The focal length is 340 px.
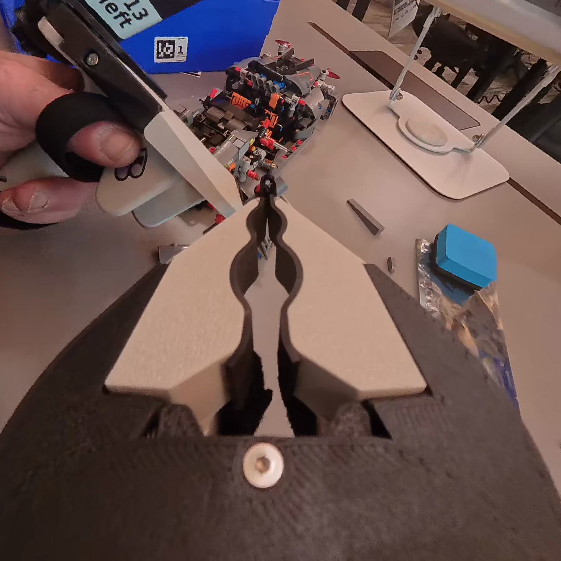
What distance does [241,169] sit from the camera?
30.3 cm

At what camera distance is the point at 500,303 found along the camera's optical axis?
1.085ft

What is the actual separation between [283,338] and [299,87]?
0.341m

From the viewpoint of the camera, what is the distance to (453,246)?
315mm

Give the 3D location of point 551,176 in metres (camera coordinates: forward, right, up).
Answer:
(0.510, 0.413, 0.165)

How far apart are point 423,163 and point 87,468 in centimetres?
46.5

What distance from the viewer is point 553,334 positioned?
328 mm

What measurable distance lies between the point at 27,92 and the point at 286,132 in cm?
26.9

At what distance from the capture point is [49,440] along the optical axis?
2.32 inches

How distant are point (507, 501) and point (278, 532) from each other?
3.4cm

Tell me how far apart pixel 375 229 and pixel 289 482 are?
30.1cm

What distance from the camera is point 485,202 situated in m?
0.420

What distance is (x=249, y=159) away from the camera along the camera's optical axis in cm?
29.8

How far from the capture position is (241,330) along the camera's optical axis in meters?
0.077

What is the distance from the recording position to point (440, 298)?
30.4 cm

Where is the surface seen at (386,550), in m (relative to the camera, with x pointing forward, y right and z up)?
(0.048, 0.013, -0.032)

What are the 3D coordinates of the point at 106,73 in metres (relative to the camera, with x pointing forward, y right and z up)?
(0.133, -0.076, 0.092)
